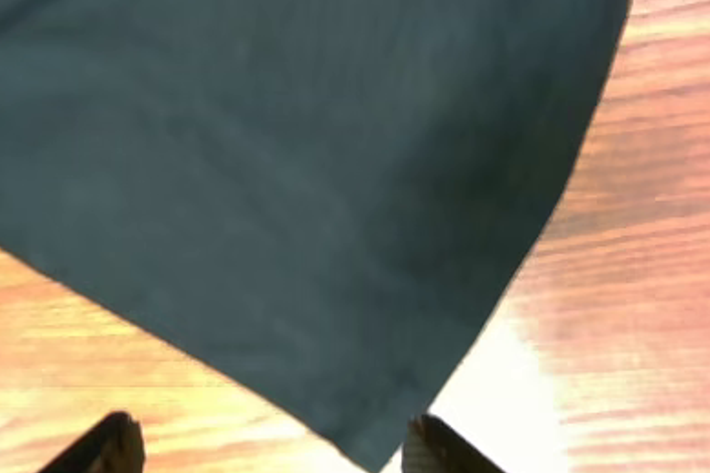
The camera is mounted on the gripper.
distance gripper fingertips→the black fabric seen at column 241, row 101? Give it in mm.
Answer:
200mm
